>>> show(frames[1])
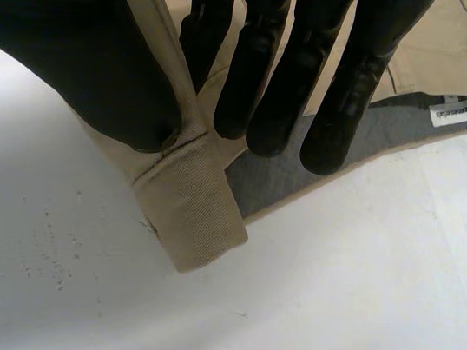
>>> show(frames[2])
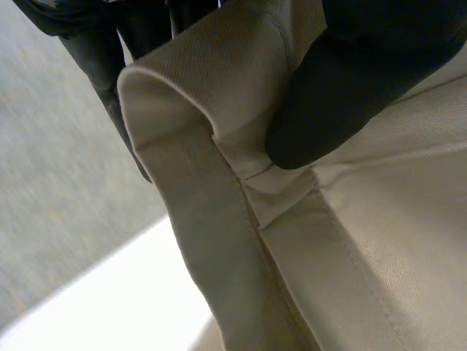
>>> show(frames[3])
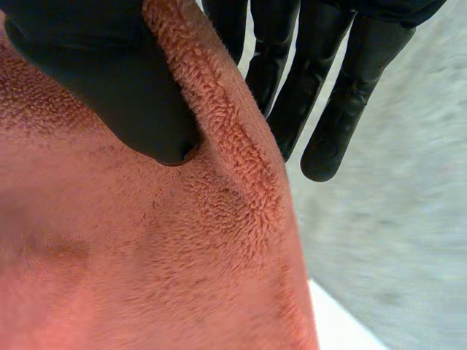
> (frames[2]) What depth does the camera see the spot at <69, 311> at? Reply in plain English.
Estimated at 55.7cm.
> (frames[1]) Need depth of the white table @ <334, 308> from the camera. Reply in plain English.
I'd estimate 19.2cm.
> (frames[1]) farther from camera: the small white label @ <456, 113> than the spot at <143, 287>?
yes
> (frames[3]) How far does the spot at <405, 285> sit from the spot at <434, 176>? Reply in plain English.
Roughly 17.7cm.
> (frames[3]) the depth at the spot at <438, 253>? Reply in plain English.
Approximately 43.1cm.
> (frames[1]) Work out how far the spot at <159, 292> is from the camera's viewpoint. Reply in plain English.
15.6cm.
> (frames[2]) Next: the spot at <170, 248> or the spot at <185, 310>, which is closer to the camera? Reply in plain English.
The spot at <185, 310> is nearer the lens.
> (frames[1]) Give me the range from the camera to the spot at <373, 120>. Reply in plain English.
I'd say 23.7cm.
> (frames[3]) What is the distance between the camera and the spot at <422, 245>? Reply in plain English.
Roughly 44.4cm.
